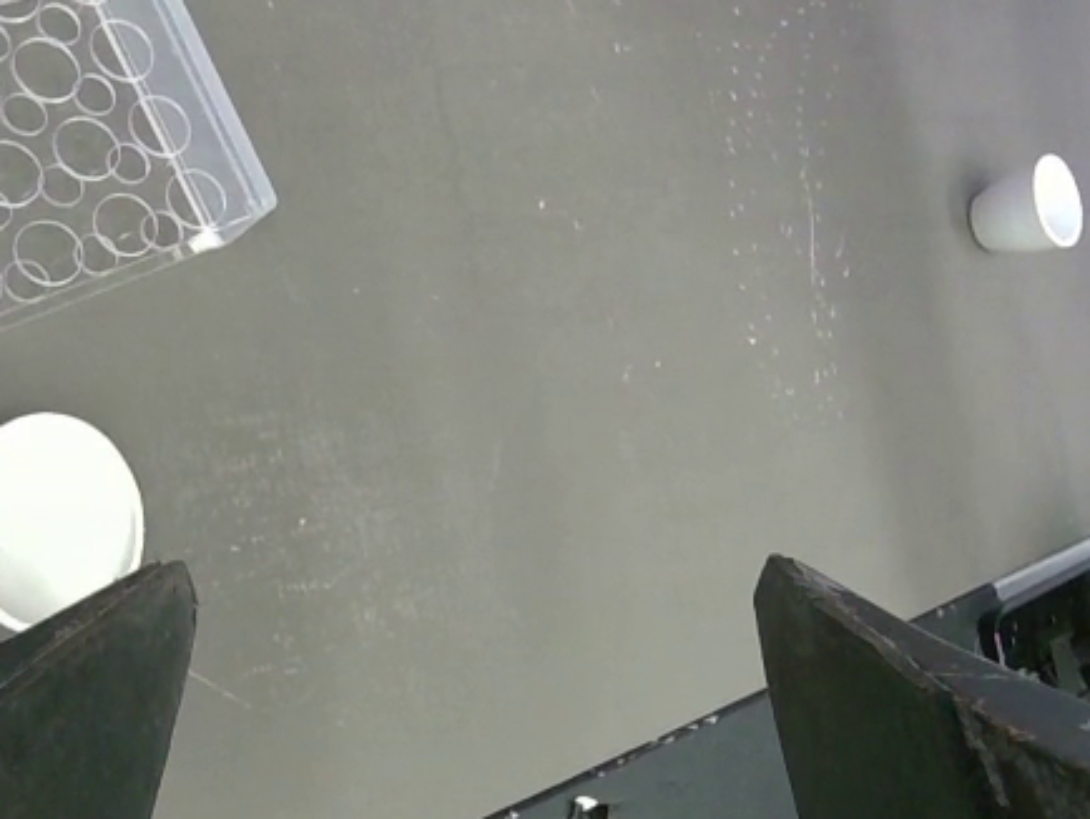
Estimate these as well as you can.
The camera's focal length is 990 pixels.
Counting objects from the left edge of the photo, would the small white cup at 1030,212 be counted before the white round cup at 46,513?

no

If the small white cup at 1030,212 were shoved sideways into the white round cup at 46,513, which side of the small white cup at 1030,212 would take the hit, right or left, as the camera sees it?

left

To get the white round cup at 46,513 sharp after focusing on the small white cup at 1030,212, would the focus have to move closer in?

yes

